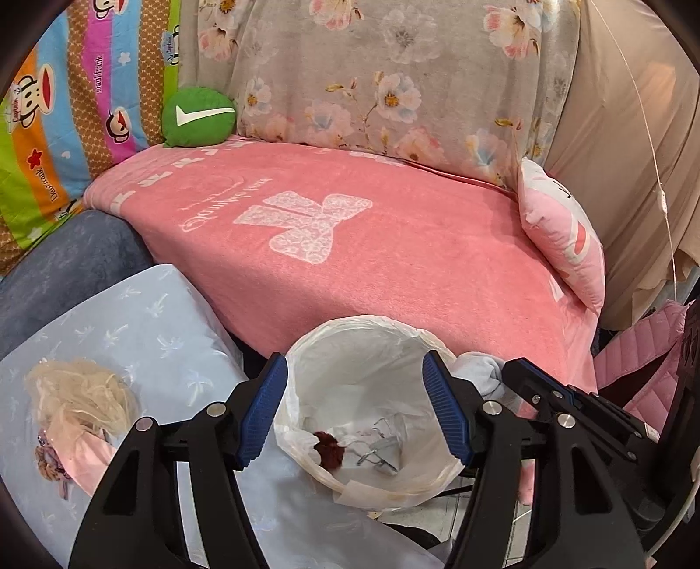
Is the spot at (338, 490) further back in the scene than the spot at (309, 206)? -> No
At what distance from the camera does the spot at (249, 116) appear, in cm? -> 90.5 centimeters or so.
I want to know how far the spot at (370, 356) is from the camera. In cm, please. -> Roughly 41.7 centimeters.
I need to know if the spot at (354, 490) is closer than 50 centimeters to the camera. -> Yes
How far away from the viewer does the spot at (369, 153) sit, in cm? -> Around 90.3 centimeters.
The spot at (369, 153) from the spot at (354, 490), distance, in cm? -> Around 97.8 centimeters, point to point.
